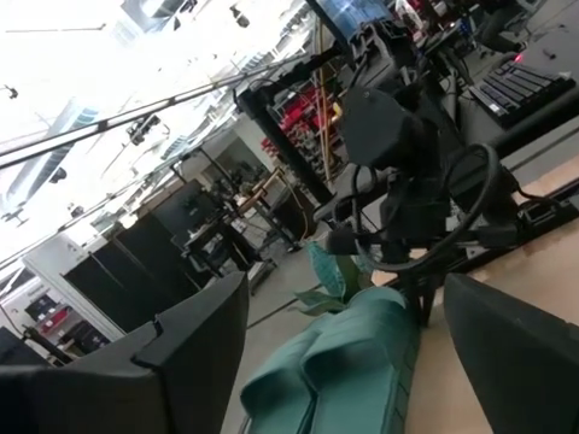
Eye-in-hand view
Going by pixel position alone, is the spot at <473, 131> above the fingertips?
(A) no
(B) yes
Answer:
B
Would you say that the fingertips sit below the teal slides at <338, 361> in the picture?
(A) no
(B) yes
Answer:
A
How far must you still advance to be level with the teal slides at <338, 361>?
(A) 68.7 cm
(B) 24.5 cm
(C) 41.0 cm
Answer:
B
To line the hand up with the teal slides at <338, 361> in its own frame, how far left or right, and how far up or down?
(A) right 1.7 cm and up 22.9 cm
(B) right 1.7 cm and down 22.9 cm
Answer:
B
